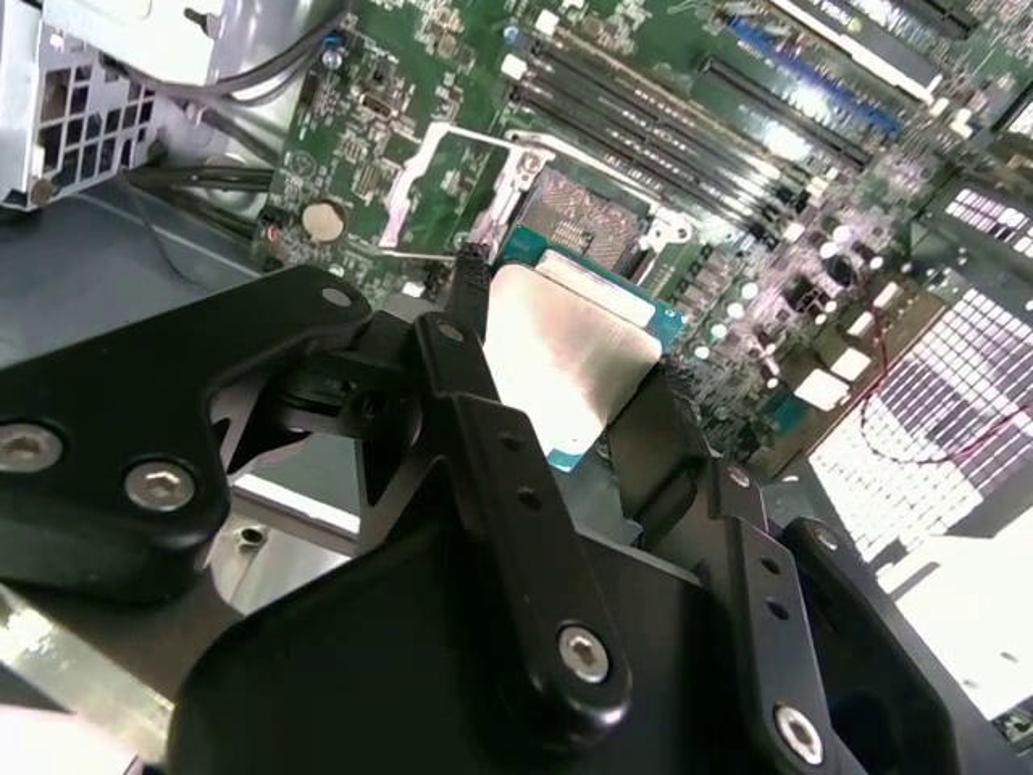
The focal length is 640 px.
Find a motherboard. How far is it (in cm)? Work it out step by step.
Pixel: (740, 162)
Opposite edges: (257, 234), (919, 234)
Size in the image = 919 - 257 = 662 px
Physical size ~ 33.2 cm
Distance from the camera = focal length * physical size / size in the image = 640 * 33.2 / 662 = 32.1 cm
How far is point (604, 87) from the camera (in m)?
0.28
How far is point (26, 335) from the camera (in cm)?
22.5
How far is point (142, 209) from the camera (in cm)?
32.2
